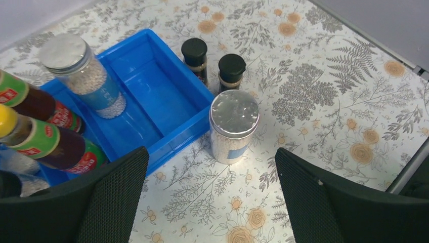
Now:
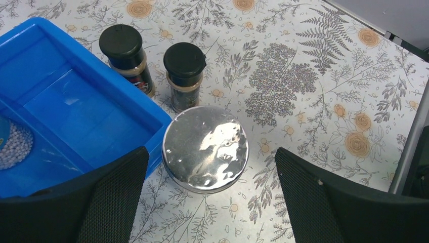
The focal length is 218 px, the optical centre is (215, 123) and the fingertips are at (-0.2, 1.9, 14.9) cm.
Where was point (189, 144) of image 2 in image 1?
[226, 109]
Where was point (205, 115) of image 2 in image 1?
[237, 95]
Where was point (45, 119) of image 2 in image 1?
[134, 92]
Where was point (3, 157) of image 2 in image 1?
[111, 110]
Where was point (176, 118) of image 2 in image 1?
[220, 94]
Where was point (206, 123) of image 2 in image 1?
[238, 100]
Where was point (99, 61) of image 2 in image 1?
[178, 59]
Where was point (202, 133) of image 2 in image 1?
[234, 105]
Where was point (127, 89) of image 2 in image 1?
[192, 79]
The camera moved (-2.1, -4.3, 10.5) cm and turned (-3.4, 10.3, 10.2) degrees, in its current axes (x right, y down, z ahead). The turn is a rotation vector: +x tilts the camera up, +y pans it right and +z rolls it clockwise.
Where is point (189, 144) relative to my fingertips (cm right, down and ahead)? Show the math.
In image 1: (226, 109)
Lens distortion: small
Without the rotation = (226, 109) rotated by (3.4, -10.3, -10.2) degrees = (183, 98)
Shift in y = 98 - 144 = -46 px
Pixels from centre = 98 - 123 = -25 px
Depth = (focal length · move down - pixels from centre · move ahead) / shift = (218 · (-4.3) - (-25) · 10.5) / (-46) = (-937.4 - (-262.5)) / (-46) = -674.9 / (-46) = 14.7 cm
Right of the camera = (x - centre x) · depth / focal length = (189 - 215) · 14.7 / 218 = -1.8 cm
Down from the camera = (y - centre y) · depth / focal length = (144 - 123) · 14.7 / 218 = 1.4 cm
From the fingertips = (right, down, depth) - fingertips = (-1.8, 1.4, 14.7) - (-0.2, 1.9, 14.9) = (-1.6, -0.5, -0.2) cm
Between the fingers? yes
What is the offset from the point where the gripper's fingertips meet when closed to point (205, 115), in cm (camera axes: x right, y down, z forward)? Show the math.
In image 1: (237, 95)
Lens distortion: small
Without the rotation = (237, 95) rotated by (3.4, -10.3, -10.2) degrees = (191, 82)
Shift in y = 82 - 115 = -33 px
Pixels from centre = 82 - 123 = -41 px
Depth = (focal length · move down - pixels from centre · move ahead) / shift = (218 · (-4.3) - (-41) · 10.5) / (-33) = (-937.4 - (-430.5)) / (-33) = -506.9 / (-33) = 15.4 cm
Right of the camera = (x - centre x) · depth / focal length = (205 - 215) · 15.4 / 218 = -0.7 cm
Down from the camera = (y - centre y) · depth / focal length = (115 - 123) · 15.4 / 218 = -0.6 cm
From the fingertips = (right, down, depth) - fingertips = (-0.7, -0.6, 15.4) - (-0.2, 1.9, 14.9) = (-0.5, -2.5, 0.5) cm
Between the fingers? no
